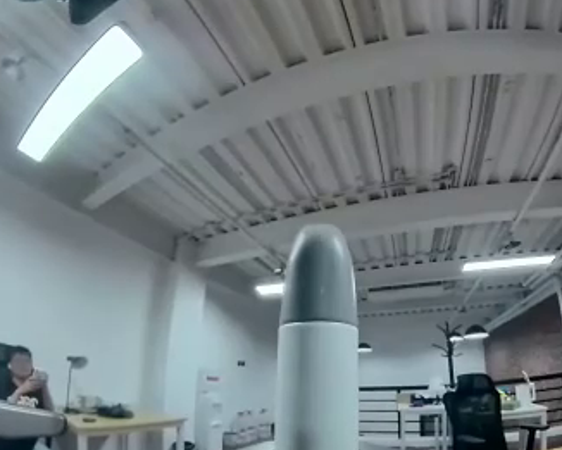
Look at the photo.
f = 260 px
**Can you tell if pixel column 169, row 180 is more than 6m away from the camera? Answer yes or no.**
no

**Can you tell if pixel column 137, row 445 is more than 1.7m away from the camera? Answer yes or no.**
yes

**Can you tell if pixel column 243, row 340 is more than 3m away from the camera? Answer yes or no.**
yes

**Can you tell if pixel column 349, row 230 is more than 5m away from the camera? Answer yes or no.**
no

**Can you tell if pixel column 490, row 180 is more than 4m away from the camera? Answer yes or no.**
no

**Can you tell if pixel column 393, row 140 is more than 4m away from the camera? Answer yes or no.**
no

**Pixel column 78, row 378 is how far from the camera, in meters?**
Depth: 2.54m.

